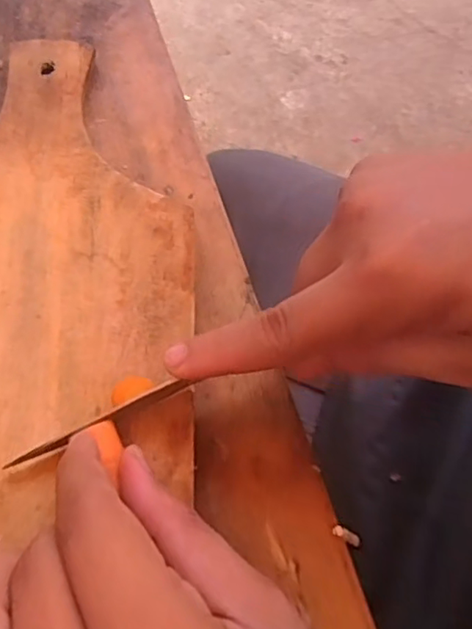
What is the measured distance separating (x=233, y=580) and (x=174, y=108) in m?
0.217

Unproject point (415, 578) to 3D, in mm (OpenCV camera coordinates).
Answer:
(96, 138, 393)

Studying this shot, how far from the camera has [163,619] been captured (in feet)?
0.475

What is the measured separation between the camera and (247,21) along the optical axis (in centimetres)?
128.8

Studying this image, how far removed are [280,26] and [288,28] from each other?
0.023 m

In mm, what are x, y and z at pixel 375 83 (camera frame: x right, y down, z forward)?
(341, -563, 1270)

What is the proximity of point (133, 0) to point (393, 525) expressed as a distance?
36.8 cm

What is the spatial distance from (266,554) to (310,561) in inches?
0.62

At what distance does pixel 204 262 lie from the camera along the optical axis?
0.271 metres

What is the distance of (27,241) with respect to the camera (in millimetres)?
249

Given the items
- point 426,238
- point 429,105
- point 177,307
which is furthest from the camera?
point 429,105

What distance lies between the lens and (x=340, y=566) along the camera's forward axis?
24.3cm

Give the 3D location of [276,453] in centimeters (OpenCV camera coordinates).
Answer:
(1.3, 5.0, 25.1)

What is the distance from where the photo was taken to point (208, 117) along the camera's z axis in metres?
1.211

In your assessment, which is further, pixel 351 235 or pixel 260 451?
pixel 260 451

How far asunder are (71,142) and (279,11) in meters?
1.273

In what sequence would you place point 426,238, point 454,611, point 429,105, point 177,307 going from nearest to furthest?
1. point 426,238
2. point 177,307
3. point 454,611
4. point 429,105

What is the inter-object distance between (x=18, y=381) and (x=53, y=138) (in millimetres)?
123

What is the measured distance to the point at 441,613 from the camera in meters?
0.386

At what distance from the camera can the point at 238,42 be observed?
4.174 ft

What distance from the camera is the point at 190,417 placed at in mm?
239

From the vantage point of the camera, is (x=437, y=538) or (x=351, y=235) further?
(x=437, y=538)
